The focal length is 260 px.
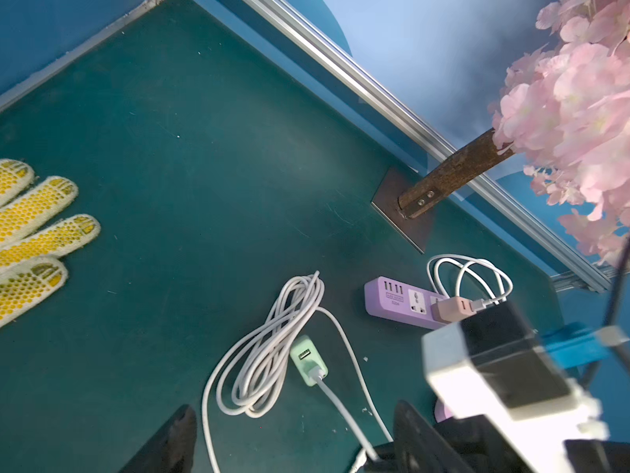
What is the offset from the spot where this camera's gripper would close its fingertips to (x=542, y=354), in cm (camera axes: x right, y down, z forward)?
(9.4, -1.5, 1.5)

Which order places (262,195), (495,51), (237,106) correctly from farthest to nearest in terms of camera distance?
(495,51) > (237,106) > (262,195)

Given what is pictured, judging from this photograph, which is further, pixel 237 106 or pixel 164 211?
pixel 237 106

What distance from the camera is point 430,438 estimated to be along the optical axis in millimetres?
72

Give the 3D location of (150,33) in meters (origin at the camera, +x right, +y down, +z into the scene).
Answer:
(-0.249, -0.284, 0.401)

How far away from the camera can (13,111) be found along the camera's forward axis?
0.26 meters

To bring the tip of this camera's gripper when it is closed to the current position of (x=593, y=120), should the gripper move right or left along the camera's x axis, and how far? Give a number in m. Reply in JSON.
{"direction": "right", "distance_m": 0.183}

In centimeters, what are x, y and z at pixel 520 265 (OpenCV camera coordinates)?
(51.3, 7.1, 70.6)

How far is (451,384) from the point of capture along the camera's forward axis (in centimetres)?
11.3

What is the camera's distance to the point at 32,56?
287 mm

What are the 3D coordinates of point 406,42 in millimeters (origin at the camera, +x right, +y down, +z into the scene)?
(154, -310, 496)

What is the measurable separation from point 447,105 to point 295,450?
59.7 centimetres

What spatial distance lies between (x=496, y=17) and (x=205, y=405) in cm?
63.9

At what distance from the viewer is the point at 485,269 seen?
2.001 ft

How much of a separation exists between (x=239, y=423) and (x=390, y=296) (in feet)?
0.81

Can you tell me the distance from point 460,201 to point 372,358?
1.542 ft

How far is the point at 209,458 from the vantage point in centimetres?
22.1

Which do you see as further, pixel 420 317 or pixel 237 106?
pixel 237 106

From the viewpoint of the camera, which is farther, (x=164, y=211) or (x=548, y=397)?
(x=164, y=211)

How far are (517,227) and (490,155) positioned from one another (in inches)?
13.83

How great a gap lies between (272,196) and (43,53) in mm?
304

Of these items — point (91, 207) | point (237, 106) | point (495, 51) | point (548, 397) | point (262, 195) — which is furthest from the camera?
point (495, 51)

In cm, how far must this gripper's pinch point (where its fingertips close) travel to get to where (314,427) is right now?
23.6

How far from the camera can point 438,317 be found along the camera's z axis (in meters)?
0.41

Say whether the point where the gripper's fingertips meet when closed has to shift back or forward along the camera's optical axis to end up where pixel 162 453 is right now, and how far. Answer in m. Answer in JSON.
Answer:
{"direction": "back", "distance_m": 0.028}

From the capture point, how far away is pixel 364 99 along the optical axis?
543 mm

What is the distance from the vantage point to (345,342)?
346 millimetres
